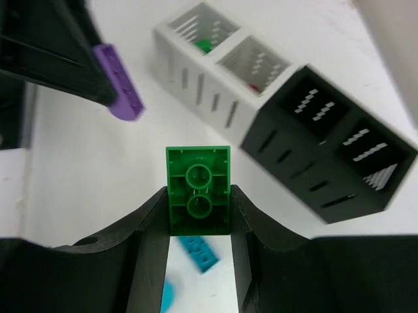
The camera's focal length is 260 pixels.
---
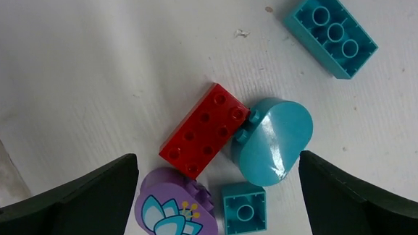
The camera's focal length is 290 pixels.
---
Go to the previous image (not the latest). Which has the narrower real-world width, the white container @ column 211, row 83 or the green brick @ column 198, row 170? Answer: The green brick
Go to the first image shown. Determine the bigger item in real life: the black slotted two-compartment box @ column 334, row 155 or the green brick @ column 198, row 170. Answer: The black slotted two-compartment box
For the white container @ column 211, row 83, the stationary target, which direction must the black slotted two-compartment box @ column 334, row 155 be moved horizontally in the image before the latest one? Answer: Left
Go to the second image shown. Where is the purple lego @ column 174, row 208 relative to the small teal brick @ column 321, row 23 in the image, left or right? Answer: Left
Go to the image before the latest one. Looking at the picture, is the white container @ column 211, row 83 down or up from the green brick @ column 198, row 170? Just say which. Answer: Up
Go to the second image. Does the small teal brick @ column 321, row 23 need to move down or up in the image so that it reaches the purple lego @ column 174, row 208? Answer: Down
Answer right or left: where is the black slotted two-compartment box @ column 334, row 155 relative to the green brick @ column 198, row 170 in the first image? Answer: Right
